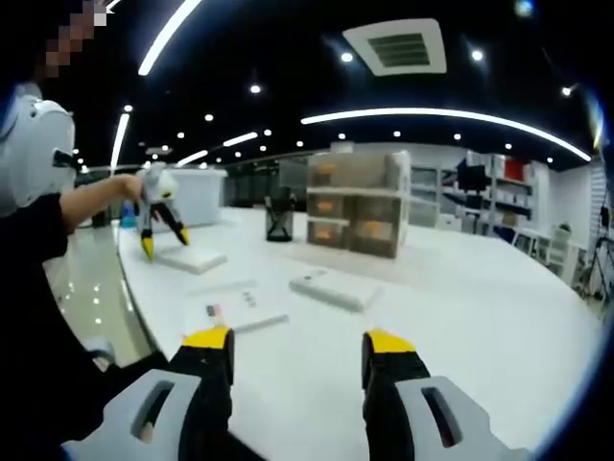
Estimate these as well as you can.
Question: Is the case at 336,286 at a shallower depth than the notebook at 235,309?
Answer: no

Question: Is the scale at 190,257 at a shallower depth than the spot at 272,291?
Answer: no

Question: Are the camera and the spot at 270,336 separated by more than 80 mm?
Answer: yes

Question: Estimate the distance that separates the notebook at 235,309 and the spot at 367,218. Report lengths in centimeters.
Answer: 32.3 cm

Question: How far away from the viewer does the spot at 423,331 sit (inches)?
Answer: 6.7 in

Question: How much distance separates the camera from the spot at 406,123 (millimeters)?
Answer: 3754 mm

